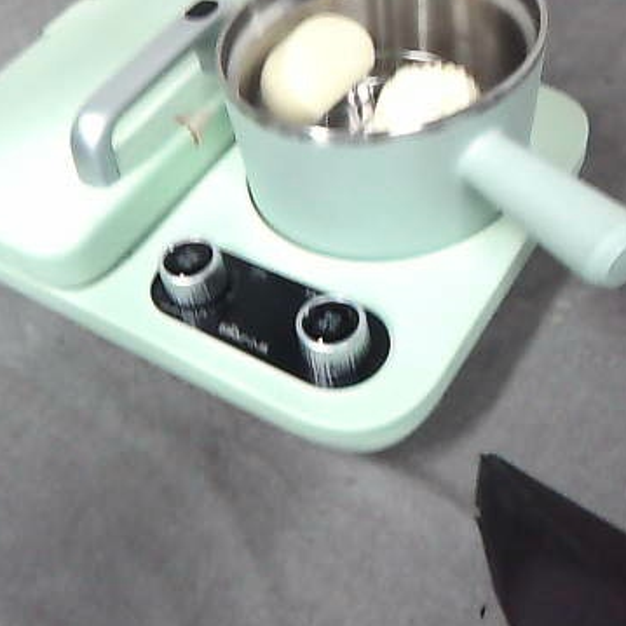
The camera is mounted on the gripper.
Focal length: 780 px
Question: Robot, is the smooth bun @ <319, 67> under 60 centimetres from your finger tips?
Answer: Yes.

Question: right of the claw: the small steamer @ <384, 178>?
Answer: Yes.

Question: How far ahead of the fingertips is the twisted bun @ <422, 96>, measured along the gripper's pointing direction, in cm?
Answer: Around 27.6 centimetres.

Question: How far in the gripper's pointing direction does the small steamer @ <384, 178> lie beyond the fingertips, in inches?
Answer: Around 9.7 inches.

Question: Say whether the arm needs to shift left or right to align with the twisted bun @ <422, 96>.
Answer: Right.

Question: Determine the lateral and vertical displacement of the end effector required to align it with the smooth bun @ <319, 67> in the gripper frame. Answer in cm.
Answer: Right by 4.5 centimetres, up by 3.5 centimetres.

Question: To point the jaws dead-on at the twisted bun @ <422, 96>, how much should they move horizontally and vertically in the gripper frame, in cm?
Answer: Right by 9.0 centimetres, up by 2.5 centimetres.

